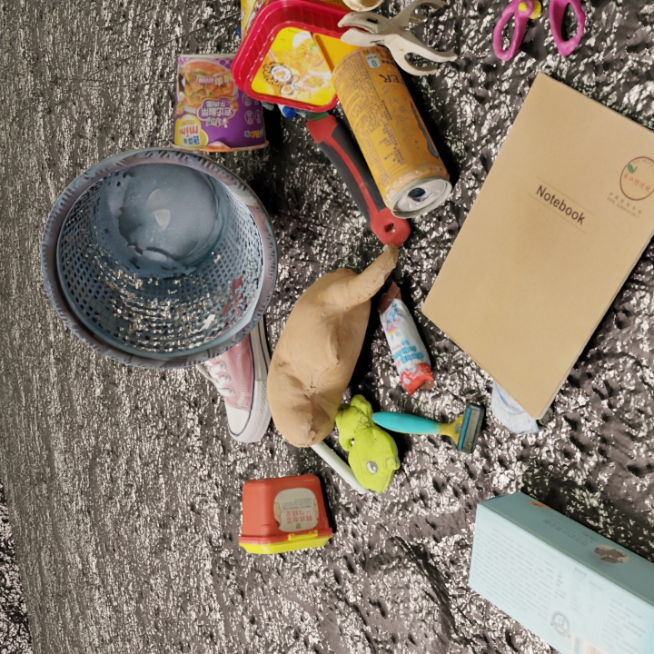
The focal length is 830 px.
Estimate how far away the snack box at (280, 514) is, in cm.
92.3
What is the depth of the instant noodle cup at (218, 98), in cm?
91.0
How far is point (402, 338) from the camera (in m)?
0.743
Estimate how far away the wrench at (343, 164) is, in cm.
81.7
